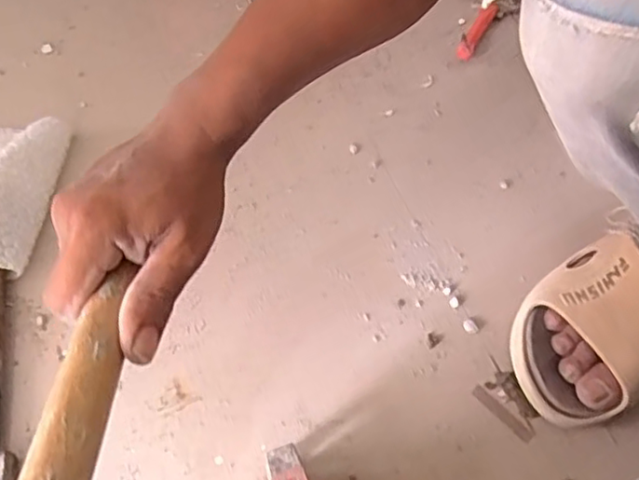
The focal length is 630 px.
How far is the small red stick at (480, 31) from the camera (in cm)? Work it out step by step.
Endpoints: (495, 2), (460, 60)
True size ~ 7.8 cm
Size in pixels = sqrt((495 - 460)**2 + (60 - 2)**2) = 68 px
Distance from the camera = focal length * true size / size in pixels = 630 * 7.8 / 68 = 72.3 cm
